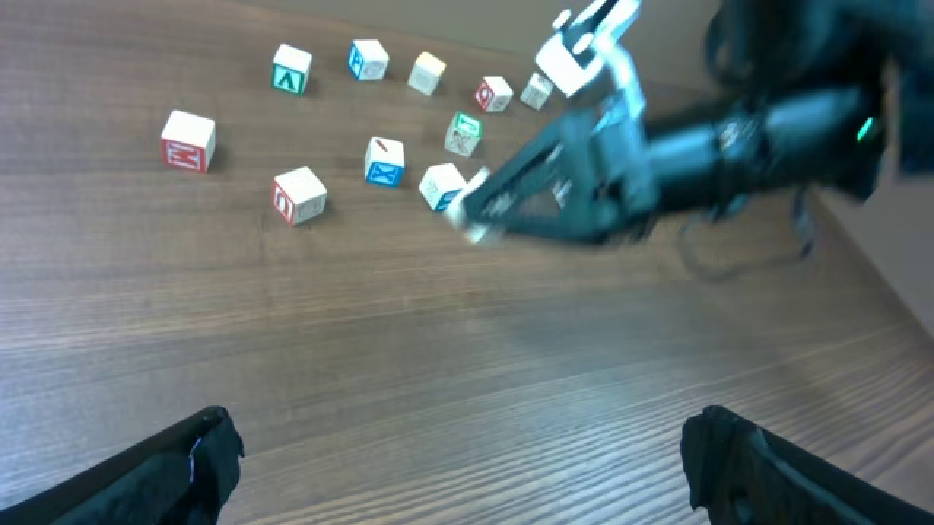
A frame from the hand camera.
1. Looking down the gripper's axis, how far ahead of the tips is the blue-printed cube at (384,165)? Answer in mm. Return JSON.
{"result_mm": 349}
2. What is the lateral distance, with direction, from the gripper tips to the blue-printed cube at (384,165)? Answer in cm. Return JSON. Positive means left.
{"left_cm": 7.5}
